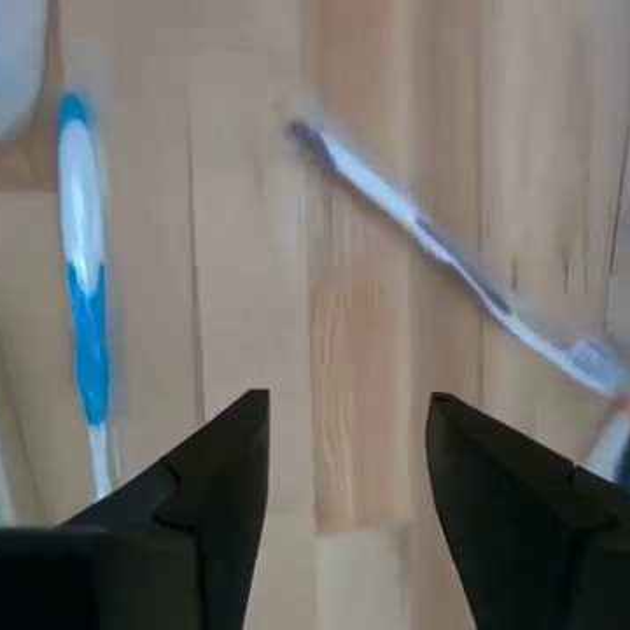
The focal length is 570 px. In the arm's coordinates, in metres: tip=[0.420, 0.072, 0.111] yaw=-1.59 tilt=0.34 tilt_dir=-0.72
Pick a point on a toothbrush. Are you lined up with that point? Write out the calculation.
Toothbrush: at (585, 361)
Spot straight below the gripper: (257, 336)
Gap right in the picture ≈ 0.151 m
Gap up in the picture ≈ -0.016 m
Picture right, in the arm's axes = (cos(yaw), sin(yaw)) = (cos(-1.59), sin(-1.59)) = (-0.019, -1.000)
Picture up, in the arm's axes = (-sin(yaw), cos(yaw)) = (1.000, -0.019)
Move = gap right × picture right + gap up × picture up = 0.151 × (-0.019, -1.000) + (-0.016) × (1.000, -0.019) = (-0.019, -0.151) m
New position = tip + move = (0.420, 0.072) + (-0.019, -0.151) = (0.401, -0.079) m
Distance to move = √((-0.019)² + (-0.151)²) = 0.152 m
Lined up (within 0.02 m)? 0.152 ≥ 0.02, so no
